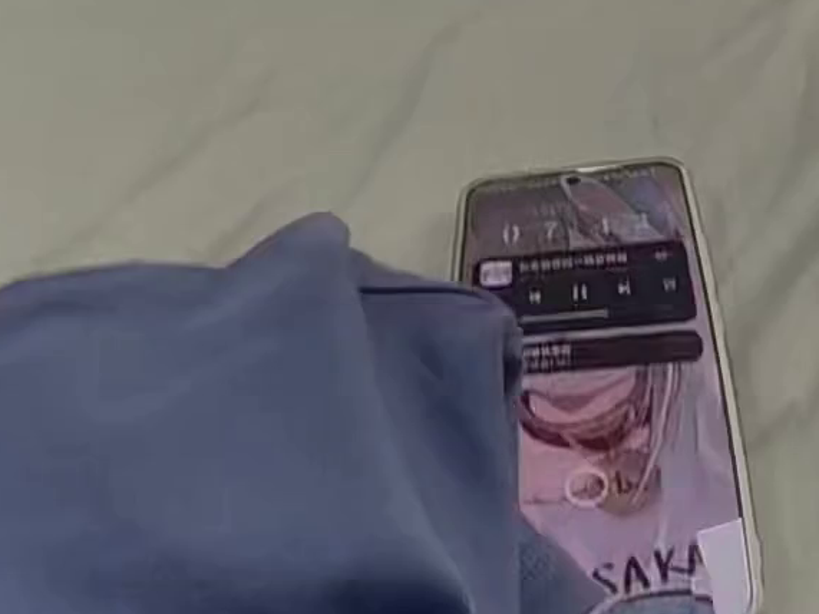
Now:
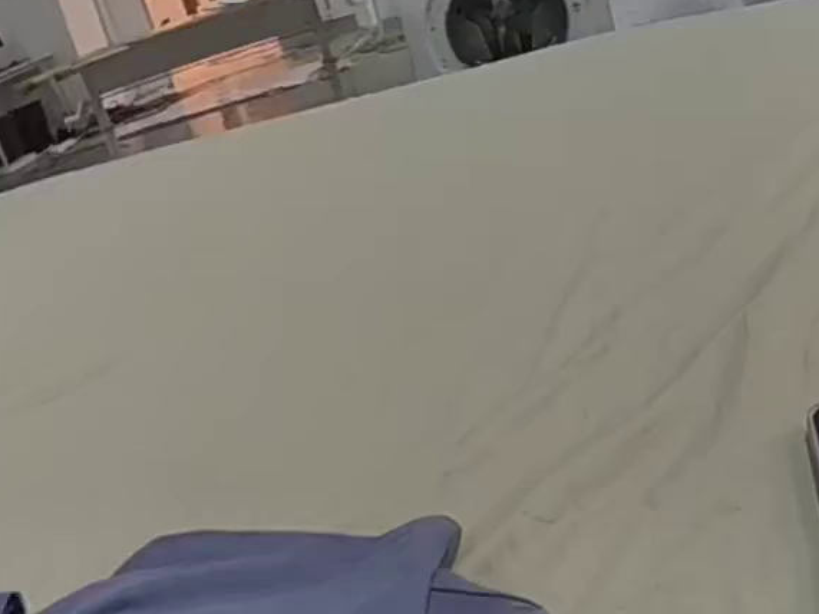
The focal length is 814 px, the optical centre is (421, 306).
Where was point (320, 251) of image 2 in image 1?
[23, 2]
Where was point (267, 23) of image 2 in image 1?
out of view
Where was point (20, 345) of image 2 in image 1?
out of view
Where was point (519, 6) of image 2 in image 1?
out of view
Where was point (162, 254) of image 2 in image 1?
out of view
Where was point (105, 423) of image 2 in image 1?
out of view
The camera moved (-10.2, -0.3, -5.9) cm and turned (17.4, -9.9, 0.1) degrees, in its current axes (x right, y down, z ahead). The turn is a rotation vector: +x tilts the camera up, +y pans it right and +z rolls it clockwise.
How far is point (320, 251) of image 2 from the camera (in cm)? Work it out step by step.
In image 1: (23, 2)
Lens distortion: too large to triangulate
Depth by eye ≈ 63.3 cm
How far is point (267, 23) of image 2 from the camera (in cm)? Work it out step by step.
In image 1: out of view, so can't triangulate
Depth by eye ≈ 216.6 cm
